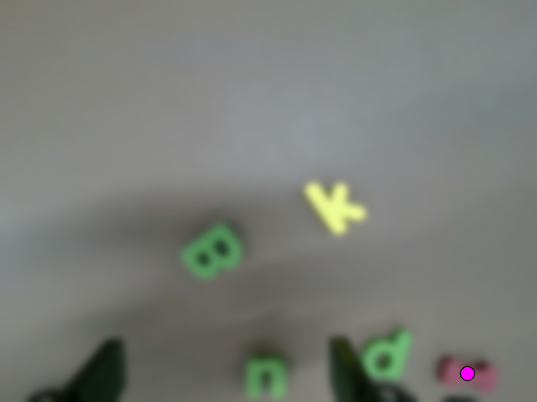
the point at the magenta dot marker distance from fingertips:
15.5 cm
